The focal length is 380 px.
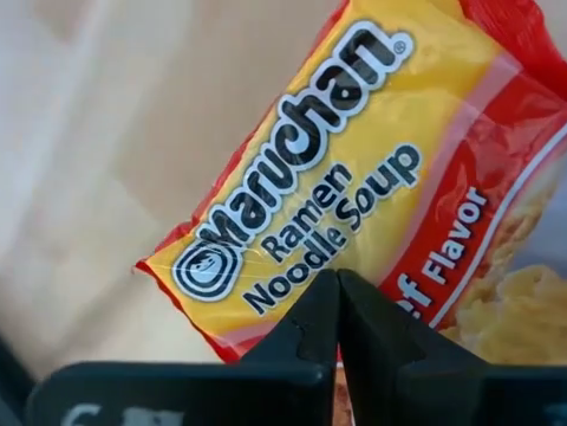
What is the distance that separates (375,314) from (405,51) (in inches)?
2.39

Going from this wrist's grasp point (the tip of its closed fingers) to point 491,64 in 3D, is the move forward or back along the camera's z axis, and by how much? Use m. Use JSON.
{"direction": "back", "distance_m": 0.023}

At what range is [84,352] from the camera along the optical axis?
195mm

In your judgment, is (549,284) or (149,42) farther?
(149,42)

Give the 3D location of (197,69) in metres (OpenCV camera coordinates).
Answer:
(-0.028, -0.047, 0.127)

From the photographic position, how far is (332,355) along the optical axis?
0.202ft

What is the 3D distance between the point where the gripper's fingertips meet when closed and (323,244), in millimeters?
14

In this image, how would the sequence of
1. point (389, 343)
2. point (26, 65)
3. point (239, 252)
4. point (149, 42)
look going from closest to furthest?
point (389, 343) → point (239, 252) → point (149, 42) → point (26, 65)

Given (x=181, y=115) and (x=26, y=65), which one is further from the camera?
(x=26, y=65)

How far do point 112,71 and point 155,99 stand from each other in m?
0.020

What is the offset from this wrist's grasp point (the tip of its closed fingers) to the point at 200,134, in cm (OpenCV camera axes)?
(-4.4, -4.7, 2.5)

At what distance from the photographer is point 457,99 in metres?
0.089

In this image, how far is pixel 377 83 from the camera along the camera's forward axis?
0.092 metres

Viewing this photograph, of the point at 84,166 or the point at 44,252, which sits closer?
the point at 84,166

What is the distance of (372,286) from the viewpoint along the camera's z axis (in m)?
0.093

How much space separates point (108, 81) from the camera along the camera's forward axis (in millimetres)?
143

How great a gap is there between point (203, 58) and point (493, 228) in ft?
0.330

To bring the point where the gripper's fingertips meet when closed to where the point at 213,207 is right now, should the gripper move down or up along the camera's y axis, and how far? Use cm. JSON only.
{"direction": "up", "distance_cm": 2.2}

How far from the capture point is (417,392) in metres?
0.050

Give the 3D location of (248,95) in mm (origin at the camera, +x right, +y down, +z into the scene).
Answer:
(-11, -37, 123)

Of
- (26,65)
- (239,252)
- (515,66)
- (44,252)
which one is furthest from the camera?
(44,252)

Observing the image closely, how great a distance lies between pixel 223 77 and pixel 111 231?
0.276ft

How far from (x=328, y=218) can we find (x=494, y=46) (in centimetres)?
5.6

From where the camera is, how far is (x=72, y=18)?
14.2cm

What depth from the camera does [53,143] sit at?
0.164 metres

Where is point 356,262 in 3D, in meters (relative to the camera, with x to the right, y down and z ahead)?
(0.020, 0.013, 0.102)

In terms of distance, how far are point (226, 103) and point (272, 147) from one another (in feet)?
0.117
